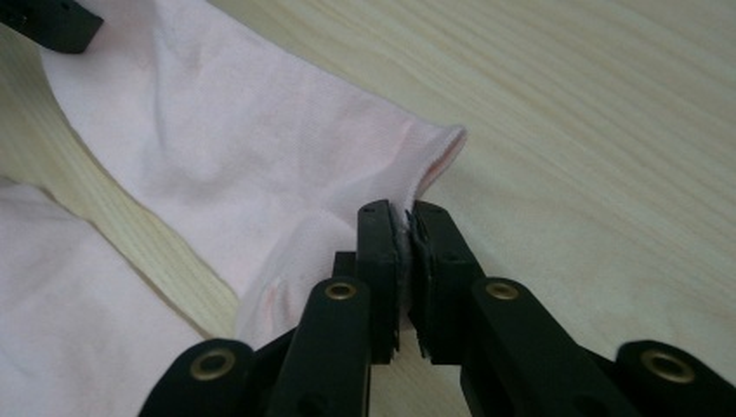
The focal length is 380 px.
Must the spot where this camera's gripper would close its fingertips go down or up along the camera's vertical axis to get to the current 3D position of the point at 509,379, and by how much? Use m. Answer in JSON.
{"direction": "down", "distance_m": 0.018}

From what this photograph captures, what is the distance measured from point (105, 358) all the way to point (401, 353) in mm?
84

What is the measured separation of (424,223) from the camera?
9.1 cm

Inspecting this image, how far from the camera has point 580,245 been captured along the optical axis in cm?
13.3

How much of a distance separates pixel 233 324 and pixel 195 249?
3.2 cm

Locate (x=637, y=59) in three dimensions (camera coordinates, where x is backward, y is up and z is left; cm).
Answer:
(-16.3, 6.4, -11.8)

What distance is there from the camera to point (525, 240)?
13.4cm

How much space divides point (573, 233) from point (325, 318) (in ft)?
0.354

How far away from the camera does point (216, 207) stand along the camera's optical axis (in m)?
0.131

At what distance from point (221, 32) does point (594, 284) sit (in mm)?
161

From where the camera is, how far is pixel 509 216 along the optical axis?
0.453ft

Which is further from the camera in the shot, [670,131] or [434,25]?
[434,25]

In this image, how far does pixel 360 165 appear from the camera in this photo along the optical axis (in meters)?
0.129

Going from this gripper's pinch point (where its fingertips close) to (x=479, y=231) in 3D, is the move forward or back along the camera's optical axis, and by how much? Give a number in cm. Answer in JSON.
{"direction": "forward", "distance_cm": 2.4}

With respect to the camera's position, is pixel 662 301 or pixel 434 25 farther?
pixel 434 25

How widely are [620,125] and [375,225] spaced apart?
12.2 cm

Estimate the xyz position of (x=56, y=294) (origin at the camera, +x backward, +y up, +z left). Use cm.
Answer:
(-11.0, -2.5, 9.2)

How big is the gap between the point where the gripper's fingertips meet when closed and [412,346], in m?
0.040

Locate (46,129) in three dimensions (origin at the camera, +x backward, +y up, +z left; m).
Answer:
(-0.162, 0.034, 0.139)

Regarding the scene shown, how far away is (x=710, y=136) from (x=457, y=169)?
10.1cm

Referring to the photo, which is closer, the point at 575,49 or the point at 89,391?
the point at 89,391

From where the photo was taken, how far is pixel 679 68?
0.160m

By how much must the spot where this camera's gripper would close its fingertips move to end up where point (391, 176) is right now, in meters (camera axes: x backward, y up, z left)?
(-0.011, 0.017, 0.001)

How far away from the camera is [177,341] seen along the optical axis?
10.1 centimetres

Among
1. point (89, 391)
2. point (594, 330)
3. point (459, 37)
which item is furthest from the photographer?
point (459, 37)

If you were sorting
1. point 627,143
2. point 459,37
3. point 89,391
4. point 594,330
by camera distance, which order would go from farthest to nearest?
point 459,37
point 627,143
point 594,330
point 89,391

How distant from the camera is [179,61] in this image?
143 mm
